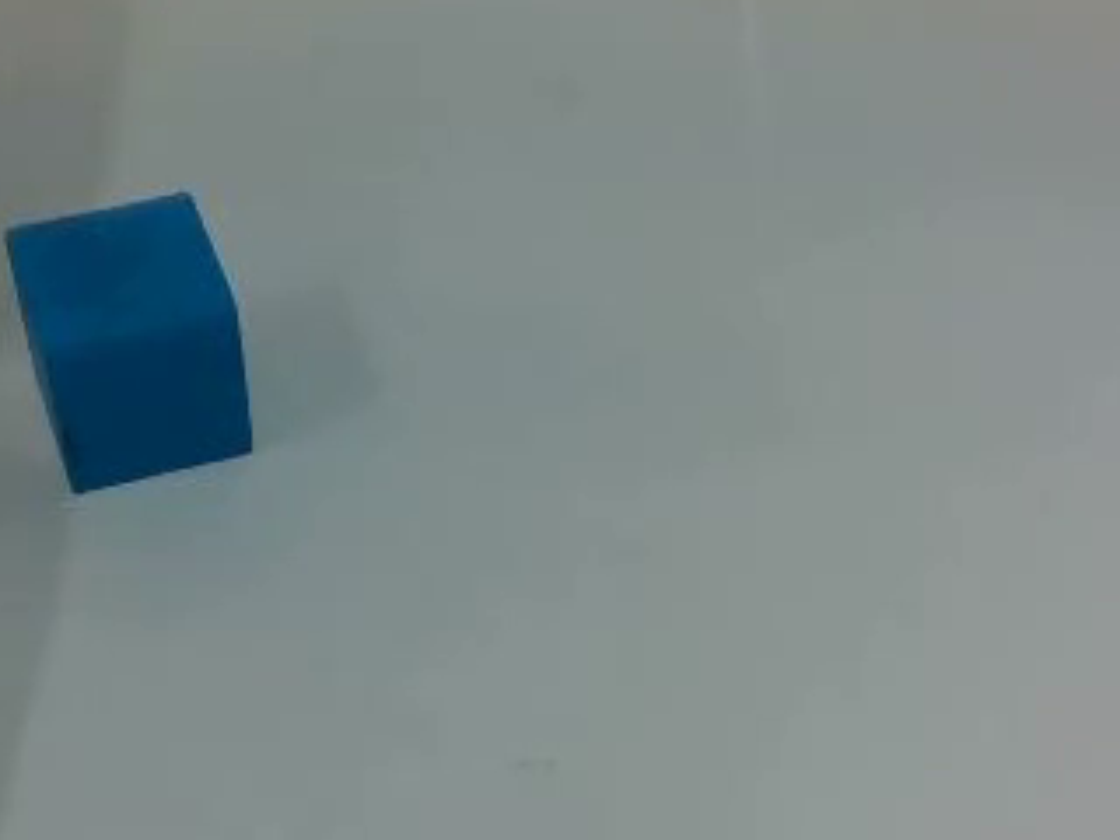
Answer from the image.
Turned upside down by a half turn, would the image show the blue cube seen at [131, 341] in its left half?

No.

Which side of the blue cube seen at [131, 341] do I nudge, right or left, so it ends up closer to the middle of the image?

Left.

